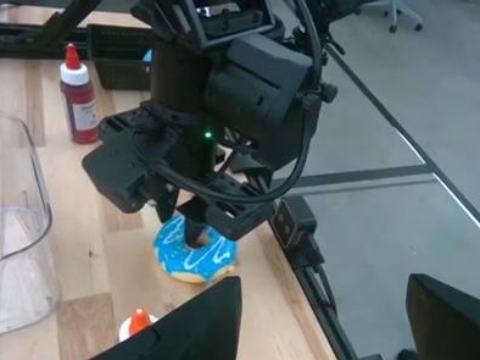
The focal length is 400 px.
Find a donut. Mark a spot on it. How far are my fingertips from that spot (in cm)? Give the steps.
Where the fingertips would meet: at (330, 292), depth ≈ 11.0 cm
Donut: at (195, 266), depth ≈ 38.8 cm
Forward = object depth − fingertip depth = 38.8 − 11.0 = 27.8 cm
Right of the fingertips ≈ -10.7 cm
Down from the fingertips ≈ 2.3 cm
Total distance = √(forward² + right² + down²) = √(27.8² + (-10.7)² + 2.3²) = 29.9 cm
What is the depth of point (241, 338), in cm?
37.9
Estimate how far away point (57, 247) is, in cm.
39.6
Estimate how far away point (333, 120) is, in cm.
236.3
